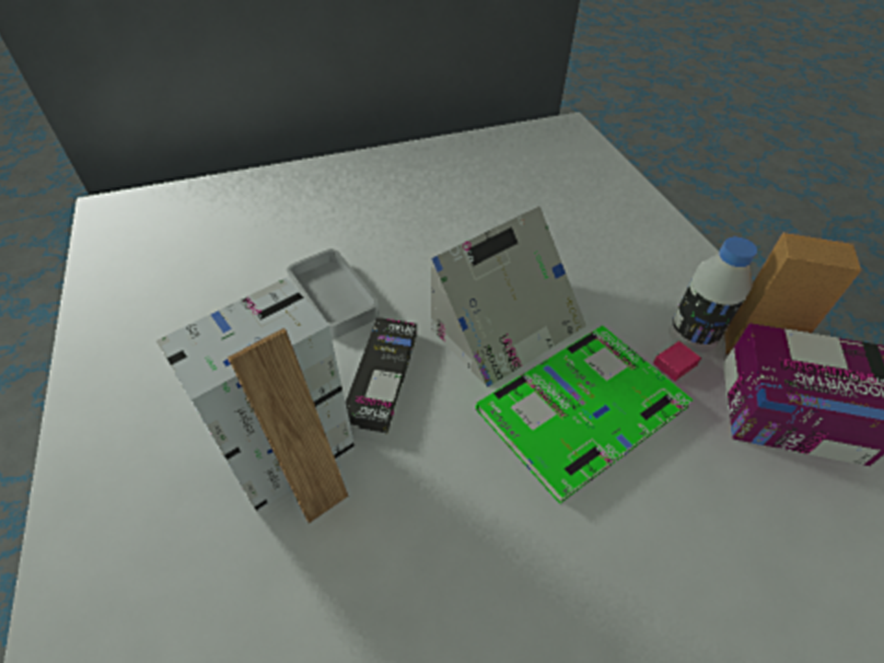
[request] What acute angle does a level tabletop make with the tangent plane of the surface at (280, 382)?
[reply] 80°
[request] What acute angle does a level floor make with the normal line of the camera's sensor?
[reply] 49°
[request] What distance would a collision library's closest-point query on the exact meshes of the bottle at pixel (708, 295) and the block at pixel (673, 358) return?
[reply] 0.007 m
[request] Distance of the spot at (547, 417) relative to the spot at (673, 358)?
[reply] 0.161 m
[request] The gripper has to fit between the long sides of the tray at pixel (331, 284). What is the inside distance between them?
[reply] 0.061 m
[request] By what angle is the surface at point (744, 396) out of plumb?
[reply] 0°
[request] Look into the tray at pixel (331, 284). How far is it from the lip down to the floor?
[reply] 0.017 m
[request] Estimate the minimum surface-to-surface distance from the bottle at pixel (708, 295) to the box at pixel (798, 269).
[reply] 0.007 m
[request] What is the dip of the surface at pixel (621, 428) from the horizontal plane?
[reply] 0°
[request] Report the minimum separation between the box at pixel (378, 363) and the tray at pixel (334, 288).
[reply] 0.013 m
